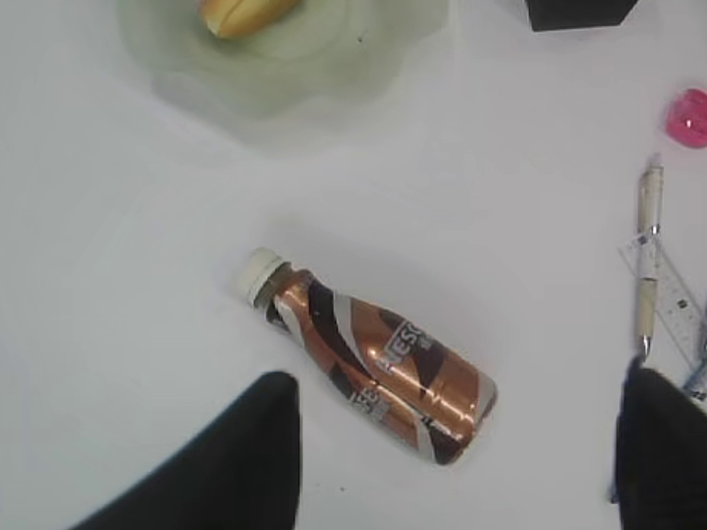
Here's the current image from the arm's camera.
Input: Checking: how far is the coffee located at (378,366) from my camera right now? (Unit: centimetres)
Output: 41.7 centimetres
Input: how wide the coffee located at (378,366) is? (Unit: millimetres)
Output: 51 millimetres
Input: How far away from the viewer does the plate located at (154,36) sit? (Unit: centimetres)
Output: 46.7 centimetres
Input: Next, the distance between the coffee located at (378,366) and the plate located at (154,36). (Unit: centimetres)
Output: 24.5 centimetres
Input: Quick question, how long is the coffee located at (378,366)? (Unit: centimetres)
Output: 16.1 centimetres
